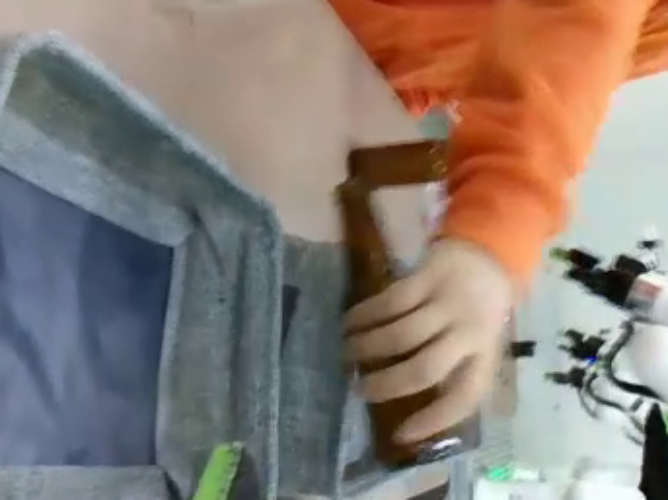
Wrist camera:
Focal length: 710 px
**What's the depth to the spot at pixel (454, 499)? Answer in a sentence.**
The spot at pixel (454, 499) has a depth from the camera of 1966 millimetres.

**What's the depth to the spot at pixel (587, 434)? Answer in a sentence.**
The spot at pixel (587, 434) has a depth from the camera of 3307 millimetres.

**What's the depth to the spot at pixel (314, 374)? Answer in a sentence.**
The spot at pixel (314, 374) has a depth from the camera of 550 millimetres.

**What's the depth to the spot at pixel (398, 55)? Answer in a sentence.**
The spot at pixel (398, 55) has a depth from the camera of 974 millimetres.

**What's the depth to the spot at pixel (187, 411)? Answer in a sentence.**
The spot at pixel (187, 411) has a depth from the camera of 493 millimetres.

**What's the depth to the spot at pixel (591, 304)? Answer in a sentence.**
The spot at pixel (591, 304) has a depth from the camera of 3468 millimetres.

